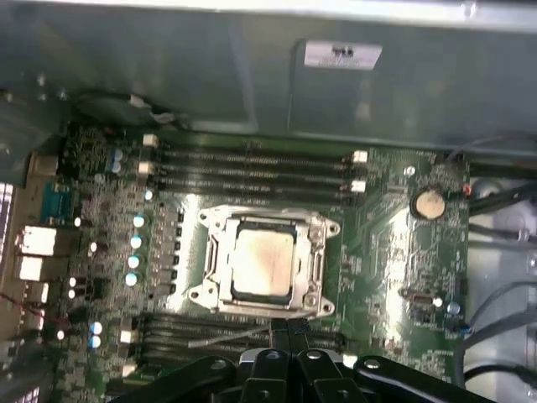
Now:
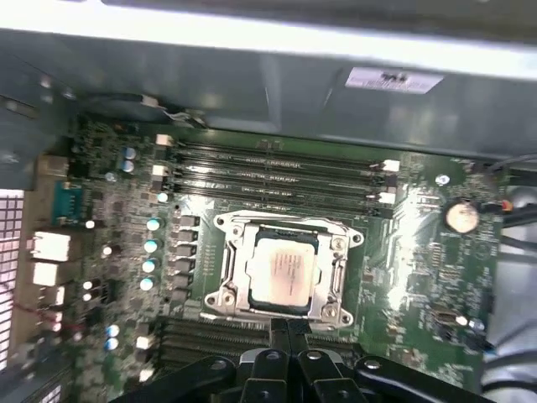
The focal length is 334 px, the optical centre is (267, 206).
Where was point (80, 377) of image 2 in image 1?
[61, 381]
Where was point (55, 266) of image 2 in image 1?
[41, 261]
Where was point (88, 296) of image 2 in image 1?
[73, 293]
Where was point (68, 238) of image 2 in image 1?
[54, 232]
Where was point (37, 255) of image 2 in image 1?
[24, 250]
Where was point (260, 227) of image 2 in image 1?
[241, 220]
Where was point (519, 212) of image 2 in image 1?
[483, 201]
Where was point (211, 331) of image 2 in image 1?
[194, 325]
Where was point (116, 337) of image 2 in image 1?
[99, 335]
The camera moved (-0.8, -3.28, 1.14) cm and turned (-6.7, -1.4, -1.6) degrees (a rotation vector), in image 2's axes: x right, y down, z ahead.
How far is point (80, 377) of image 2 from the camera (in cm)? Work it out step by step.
Match in image 1: (61, 381)
Lens distortion: small
Corrected for the turn = (61, 381) rotated by (6.7, 1.4, 1.6) degrees = (78, 327)
Shift in y = 327 - 377 = -50 px
Pixels from centre = 327 - 206 = 121 px
Depth = (focal length × move down - pixels from centre × move ahead) / shift = (334 × (-3.28) - 121 × 1.14) / (-50) = (-1095.52 - 137.94) / (-50) = -1233.46 / (-50) = 24.7 cm
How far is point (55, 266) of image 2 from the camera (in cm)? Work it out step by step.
Match in image 1: (41, 261)
Lens distortion: small
Corrected for the turn = (41, 261) rotated by (6.7, 1.4, 1.6) degrees = (54, 215)
Shift in y = 215 - 266 = -51 px
Pixels from centre = 215 - 206 = 9 px
Depth = (focal length × move down - pixels from centre × move ahead) / shift = (334 × (-3.28) - 9 × 1.14) / (-51) = (-1095.52 - 10.26) / (-51) = -1105.78 / (-51) = 21.7 cm
